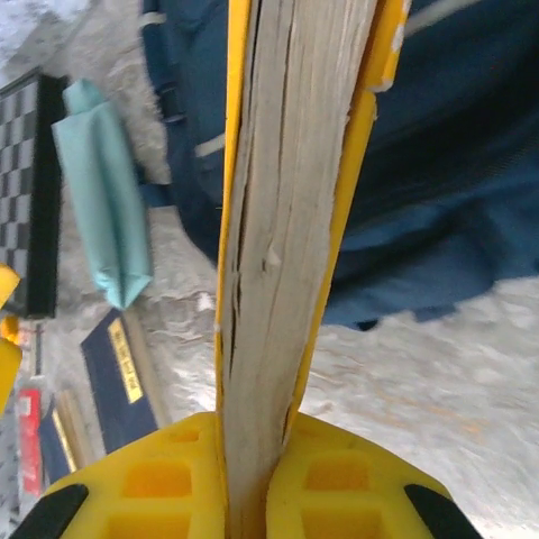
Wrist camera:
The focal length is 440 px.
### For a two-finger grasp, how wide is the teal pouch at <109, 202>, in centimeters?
About 7.5 cm, judging by the image.

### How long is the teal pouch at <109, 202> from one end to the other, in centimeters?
My estimate is 27.1 cm.

